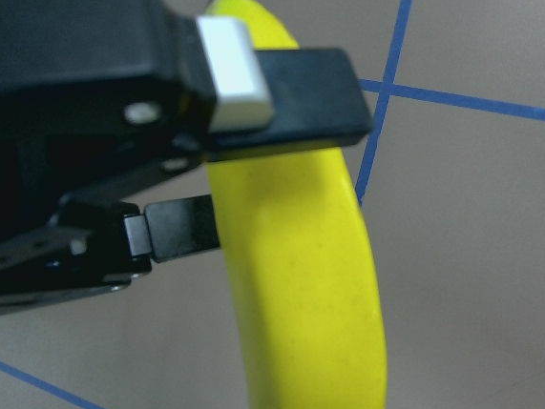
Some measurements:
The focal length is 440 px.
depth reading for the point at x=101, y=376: 48.7 cm
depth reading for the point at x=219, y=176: 11.1 cm
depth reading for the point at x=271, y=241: 10.4 cm
